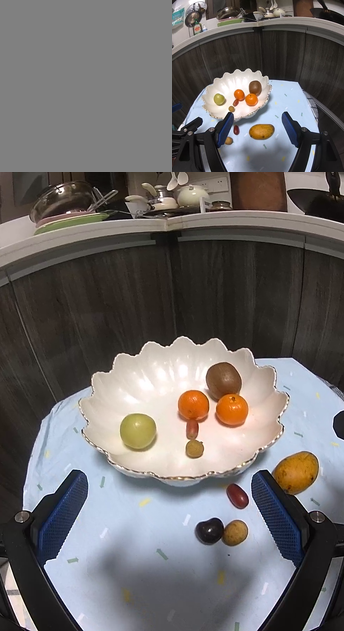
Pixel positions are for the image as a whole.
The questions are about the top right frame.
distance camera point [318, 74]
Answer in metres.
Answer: Depth: 0.300 metres.
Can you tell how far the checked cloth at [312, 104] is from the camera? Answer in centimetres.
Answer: Approximately 28.0 centimetres.
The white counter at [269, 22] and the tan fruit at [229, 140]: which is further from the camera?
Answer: That's the white counter.
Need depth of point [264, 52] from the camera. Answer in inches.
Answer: 23.7 inches.
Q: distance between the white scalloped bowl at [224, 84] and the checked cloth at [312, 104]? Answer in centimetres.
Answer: About 42.1 centimetres.
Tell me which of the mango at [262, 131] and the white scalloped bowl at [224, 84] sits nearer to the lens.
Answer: The mango, it seems.
